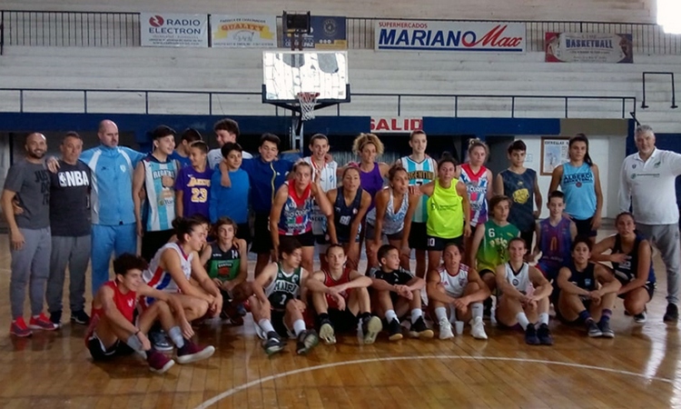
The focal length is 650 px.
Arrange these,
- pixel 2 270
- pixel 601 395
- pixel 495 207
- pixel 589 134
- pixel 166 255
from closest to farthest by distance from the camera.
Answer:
1. pixel 601 395
2. pixel 166 255
3. pixel 495 207
4. pixel 2 270
5. pixel 589 134

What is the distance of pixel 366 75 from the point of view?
18.6 metres

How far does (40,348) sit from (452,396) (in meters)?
3.23

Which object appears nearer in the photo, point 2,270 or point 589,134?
point 2,270

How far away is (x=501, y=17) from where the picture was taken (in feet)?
66.4

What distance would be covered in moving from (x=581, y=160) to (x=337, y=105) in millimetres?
10913

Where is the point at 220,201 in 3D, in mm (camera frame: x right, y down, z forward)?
(-1095, -29, 5910)

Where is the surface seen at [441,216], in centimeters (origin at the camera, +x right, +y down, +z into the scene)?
(94, 11, 604)

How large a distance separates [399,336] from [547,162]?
1391 cm

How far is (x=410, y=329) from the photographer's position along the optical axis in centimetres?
545

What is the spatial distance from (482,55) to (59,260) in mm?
16026

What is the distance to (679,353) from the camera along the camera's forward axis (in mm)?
4969

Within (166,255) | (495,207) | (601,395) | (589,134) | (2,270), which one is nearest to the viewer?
(601,395)

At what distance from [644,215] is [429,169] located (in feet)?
7.01

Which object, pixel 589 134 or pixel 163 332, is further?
pixel 589 134

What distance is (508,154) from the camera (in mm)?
6445

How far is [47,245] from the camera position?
214 inches

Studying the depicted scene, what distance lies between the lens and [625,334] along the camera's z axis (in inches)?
220

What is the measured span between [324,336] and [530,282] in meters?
1.94

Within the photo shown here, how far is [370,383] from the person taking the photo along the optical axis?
425 cm

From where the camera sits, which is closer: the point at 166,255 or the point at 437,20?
the point at 166,255

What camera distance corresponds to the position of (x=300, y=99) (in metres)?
10.9

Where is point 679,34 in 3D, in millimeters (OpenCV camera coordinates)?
(10246, -5143, 19609)
